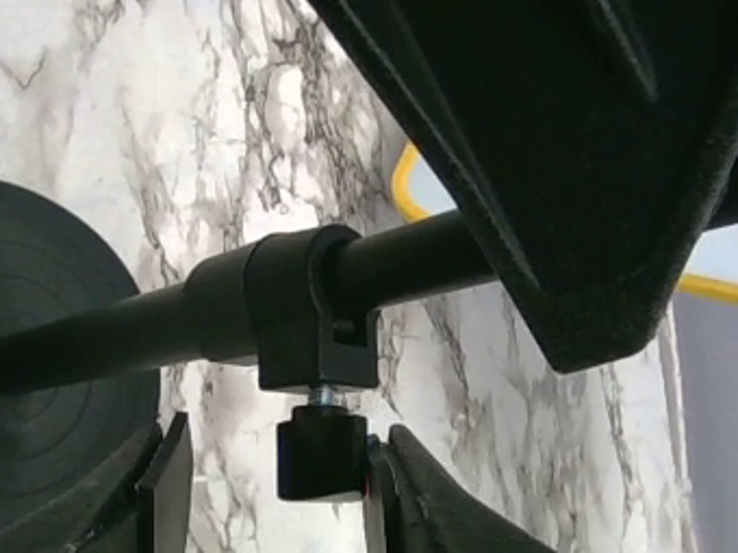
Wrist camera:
**I'm trying to figure out if pixel (480, 452) or pixel (265, 489) is closer to the camera. Which?**
pixel (265, 489)

**How far is pixel (480, 452) away from pixel (265, 489) (cm)? Round it.**
14 cm

**Estimate, in the real 3D scene, the distance from pixel (27, 14) to pixel (558, 536). Answer in cm. Round it.**
36 cm

**depth of pixel (558, 536)
Answer in cm. Round it.**
45 cm

**When you look at this photo, can you tell me which of the two, pixel (27, 14) or pixel (613, 230), is positioned farther away from the camera that took it?**
pixel (27, 14)

**How far does the camera sit from pixel (495, 547) (cm)? Round it.**
9 cm

**Depth to pixel (64, 48), please. Answer in cm. Round it.**
28 cm

